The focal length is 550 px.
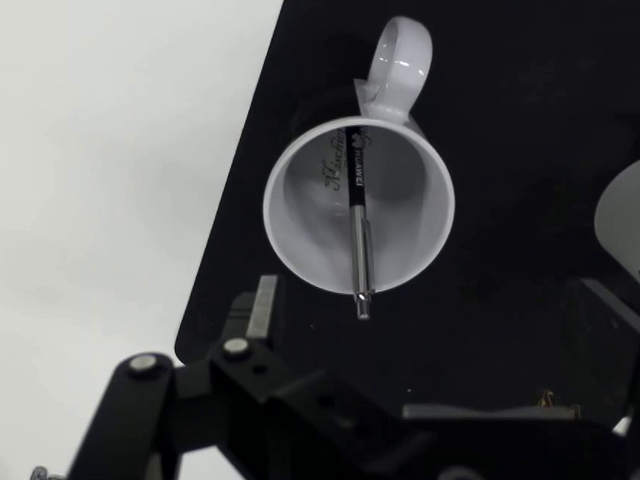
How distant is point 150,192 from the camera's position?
1.195ft

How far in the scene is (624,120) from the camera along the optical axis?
0.330 m

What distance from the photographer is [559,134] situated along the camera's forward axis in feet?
1.102

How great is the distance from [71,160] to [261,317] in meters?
0.277

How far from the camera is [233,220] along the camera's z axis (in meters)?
0.372

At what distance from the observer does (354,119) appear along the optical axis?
23.1cm

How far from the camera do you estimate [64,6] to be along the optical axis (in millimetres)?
308

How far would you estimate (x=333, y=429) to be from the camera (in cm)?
8.6

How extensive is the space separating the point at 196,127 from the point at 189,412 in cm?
25.9

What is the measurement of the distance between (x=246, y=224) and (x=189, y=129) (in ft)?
0.243

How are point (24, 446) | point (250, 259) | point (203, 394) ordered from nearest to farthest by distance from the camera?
1. point (203, 394)
2. point (250, 259)
3. point (24, 446)

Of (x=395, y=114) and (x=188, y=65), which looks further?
(x=188, y=65)

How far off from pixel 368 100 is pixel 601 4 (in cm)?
15.8

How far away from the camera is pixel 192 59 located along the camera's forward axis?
32.0 centimetres

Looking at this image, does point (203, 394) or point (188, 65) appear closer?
point (203, 394)

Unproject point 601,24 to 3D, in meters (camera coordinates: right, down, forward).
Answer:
(0.159, -0.122, 0.303)

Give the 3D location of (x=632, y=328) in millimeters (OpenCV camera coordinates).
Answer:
(76, 21, 131)

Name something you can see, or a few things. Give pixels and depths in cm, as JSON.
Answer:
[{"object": "pen", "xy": [360, 241], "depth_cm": 26.9}]
